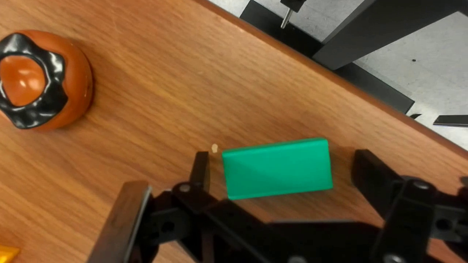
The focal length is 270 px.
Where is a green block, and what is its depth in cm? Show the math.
Pixel: (280, 168)
Edge pixels: (224, 175), (330, 162)
Size in the image = √((330 − 224)² + (175 − 162)²) = 107 px
True size ≈ 5.9 cm
Distance = focal length × true size / size in the image = 270 × 5.9 / 107 = 14.9 cm
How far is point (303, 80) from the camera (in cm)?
16.4
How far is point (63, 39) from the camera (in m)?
0.163
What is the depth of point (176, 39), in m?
0.169
